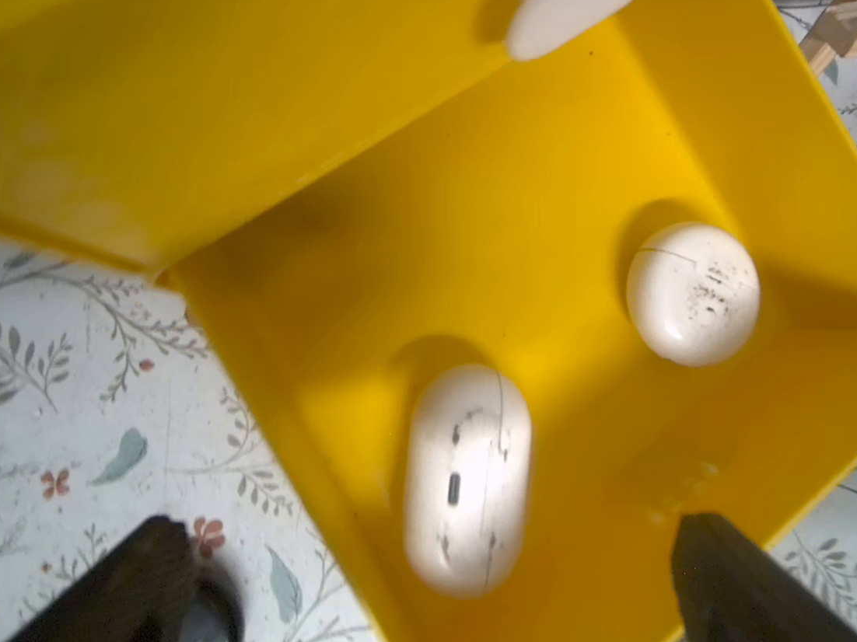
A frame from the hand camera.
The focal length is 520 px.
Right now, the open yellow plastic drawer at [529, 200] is 13 centimetres from the gripper tips.
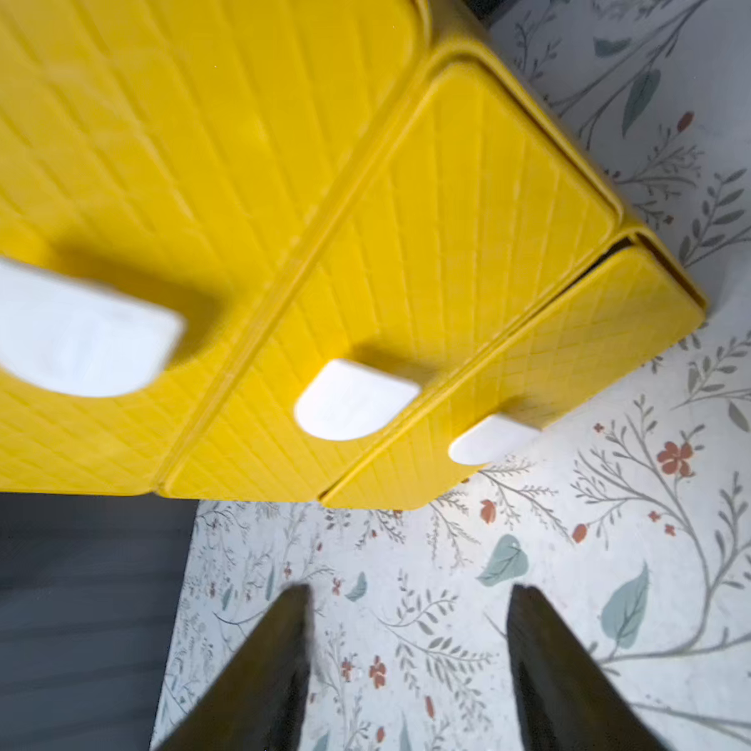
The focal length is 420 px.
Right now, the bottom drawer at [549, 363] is 10 centimetres from the gripper tips.
